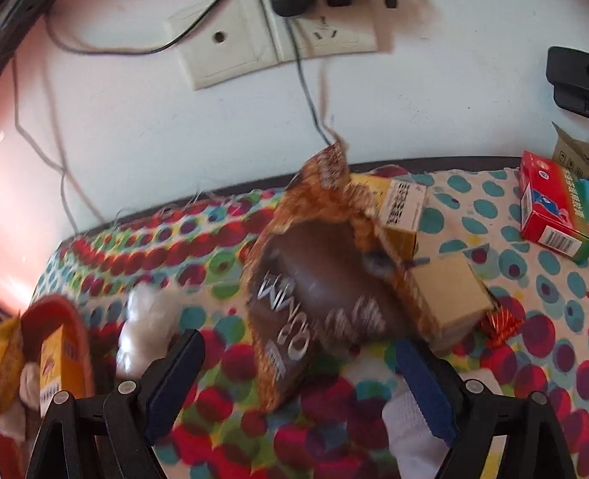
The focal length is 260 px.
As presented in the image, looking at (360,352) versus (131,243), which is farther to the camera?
(131,243)

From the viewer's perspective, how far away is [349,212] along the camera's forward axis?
0.098m

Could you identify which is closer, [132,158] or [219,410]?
[219,410]

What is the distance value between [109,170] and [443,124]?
1.327 feet

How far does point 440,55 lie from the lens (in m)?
0.167

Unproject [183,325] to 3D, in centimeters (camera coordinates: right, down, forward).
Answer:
(-8.4, 6.3, 17.8)

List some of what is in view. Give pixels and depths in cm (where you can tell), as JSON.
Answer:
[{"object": "tan box", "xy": [450, 295]}, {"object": "red box", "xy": [556, 214]}, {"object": "red tray", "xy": [71, 321]}, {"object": "yellow box", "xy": [403, 214], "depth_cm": 15.9}, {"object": "red foil sweet", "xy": [503, 325], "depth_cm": 10.7}, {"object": "dotted cloth", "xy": [556, 355]}]

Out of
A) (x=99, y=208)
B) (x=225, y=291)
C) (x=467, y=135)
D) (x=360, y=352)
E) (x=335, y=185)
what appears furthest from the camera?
(x=99, y=208)

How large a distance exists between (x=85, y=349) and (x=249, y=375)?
13.1 cm

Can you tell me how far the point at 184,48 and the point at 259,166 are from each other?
153mm

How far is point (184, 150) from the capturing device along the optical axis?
266 mm

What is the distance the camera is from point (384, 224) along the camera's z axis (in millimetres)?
157

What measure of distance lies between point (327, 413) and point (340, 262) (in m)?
0.090

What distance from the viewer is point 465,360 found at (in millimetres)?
115

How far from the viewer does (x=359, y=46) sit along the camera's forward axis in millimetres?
172

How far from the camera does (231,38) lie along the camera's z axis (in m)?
0.171

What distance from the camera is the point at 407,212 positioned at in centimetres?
16.0

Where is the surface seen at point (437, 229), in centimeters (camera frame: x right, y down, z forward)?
(10.8, -0.9, 17.8)
